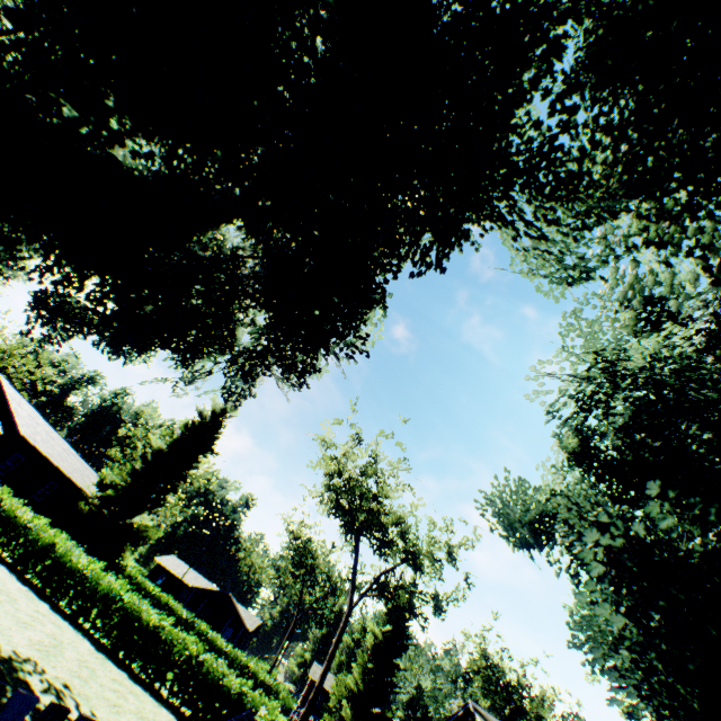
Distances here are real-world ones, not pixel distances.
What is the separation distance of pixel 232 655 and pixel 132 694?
28272mm

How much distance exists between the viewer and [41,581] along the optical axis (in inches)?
643

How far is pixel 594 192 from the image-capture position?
11.7m

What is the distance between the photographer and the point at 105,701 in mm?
10250

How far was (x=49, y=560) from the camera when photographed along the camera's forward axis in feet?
55.1

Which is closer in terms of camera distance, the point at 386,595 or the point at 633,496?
the point at 633,496

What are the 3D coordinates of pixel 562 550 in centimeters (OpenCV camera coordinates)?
(1045, 981, 1862)

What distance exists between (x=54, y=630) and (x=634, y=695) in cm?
2160

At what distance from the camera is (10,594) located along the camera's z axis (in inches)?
508

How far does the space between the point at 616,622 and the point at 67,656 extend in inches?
696

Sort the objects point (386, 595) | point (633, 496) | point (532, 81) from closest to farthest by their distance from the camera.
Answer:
point (532, 81) < point (633, 496) < point (386, 595)

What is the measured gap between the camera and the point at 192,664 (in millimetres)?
15070

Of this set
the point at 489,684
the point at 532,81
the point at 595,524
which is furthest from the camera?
the point at 489,684

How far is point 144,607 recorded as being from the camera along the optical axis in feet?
53.9

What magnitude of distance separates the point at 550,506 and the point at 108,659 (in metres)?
20.1

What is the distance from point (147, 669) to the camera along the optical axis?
14.9 metres

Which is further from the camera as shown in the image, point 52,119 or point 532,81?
point 52,119

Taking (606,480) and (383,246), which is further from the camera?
(606,480)

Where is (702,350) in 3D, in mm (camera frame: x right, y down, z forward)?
(14938, -418, 15750)

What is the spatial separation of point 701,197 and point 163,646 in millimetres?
24772

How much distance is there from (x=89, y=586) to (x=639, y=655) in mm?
21912

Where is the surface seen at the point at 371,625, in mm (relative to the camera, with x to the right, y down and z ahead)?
(1108, 27460, 37312)

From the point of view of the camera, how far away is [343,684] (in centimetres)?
3378
